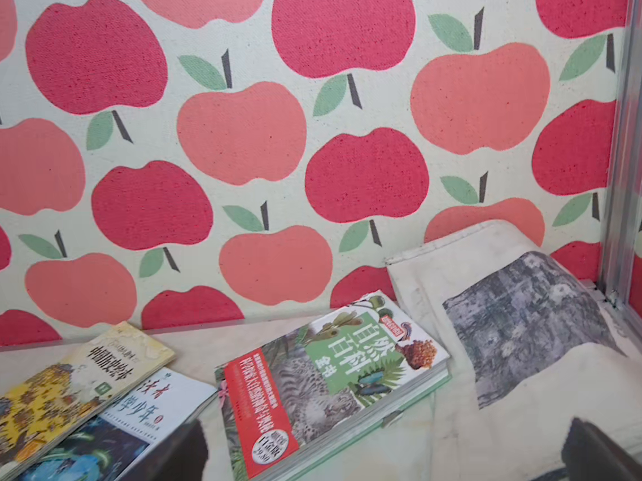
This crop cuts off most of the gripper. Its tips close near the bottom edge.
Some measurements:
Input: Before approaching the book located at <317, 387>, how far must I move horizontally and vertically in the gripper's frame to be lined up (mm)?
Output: 74 millimetres to the left, 258 millimetres down.
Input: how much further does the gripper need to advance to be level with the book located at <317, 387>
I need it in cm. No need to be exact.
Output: 26 centimetres.
